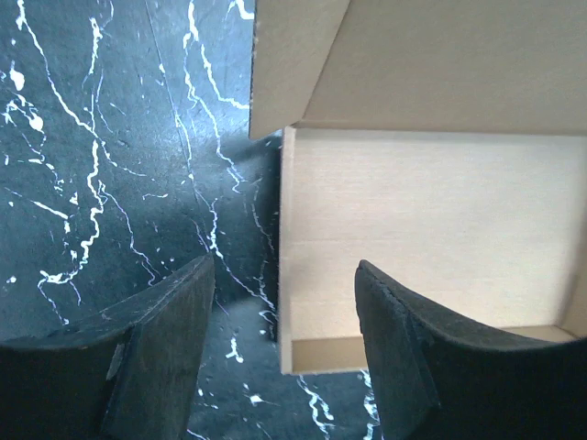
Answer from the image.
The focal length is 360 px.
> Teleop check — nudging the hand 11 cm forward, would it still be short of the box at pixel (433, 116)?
No
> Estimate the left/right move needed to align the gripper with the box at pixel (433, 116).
About 7.4 cm right.
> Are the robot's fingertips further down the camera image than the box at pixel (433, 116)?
Yes.
